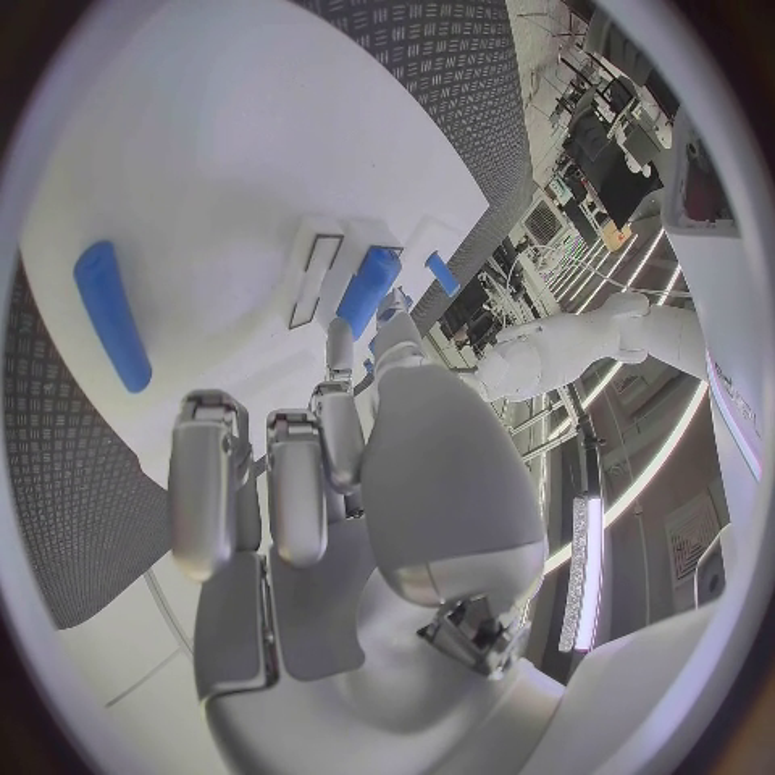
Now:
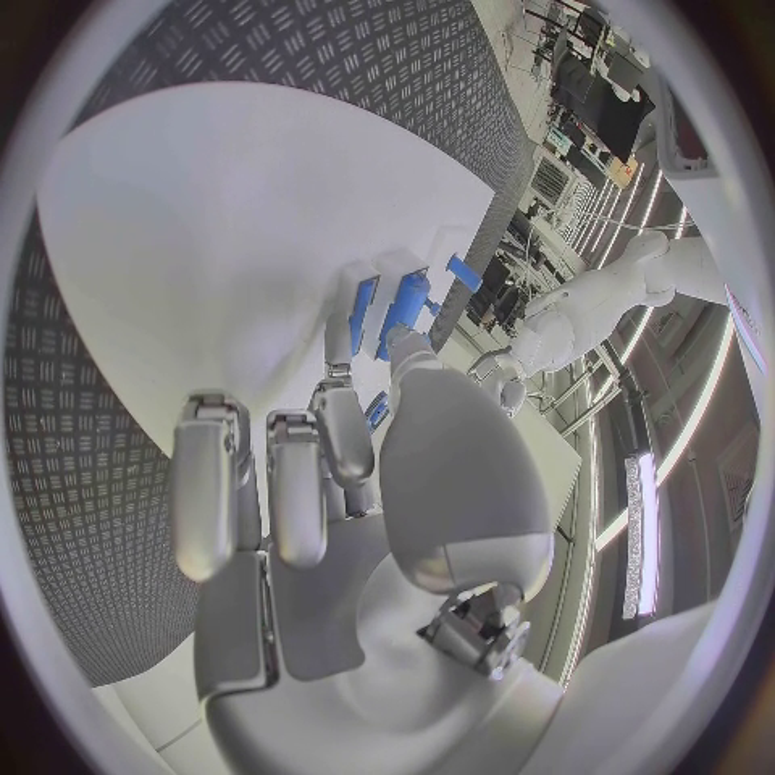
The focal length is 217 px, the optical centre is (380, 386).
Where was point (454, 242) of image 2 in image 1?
[438, 239]
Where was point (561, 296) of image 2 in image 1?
[534, 330]
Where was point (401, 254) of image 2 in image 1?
[375, 224]
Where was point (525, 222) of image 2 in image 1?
[512, 253]
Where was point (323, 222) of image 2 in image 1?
[289, 151]
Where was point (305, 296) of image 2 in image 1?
[256, 233]
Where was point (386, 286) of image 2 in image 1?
[350, 253]
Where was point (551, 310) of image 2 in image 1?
[523, 341]
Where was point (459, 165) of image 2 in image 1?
[457, 157]
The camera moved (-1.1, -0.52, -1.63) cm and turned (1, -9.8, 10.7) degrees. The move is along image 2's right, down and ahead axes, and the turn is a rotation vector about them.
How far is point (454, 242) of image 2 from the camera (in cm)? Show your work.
Match in image 1: (438, 239)
Lens distortion: too large to triangulate
Estimated depth ≈ 22.0 cm
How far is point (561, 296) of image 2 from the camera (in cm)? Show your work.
Match in image 1: (534, 330)
Lens distortion: too large to triangulate
Estimated depth ≈ 29.5 cm
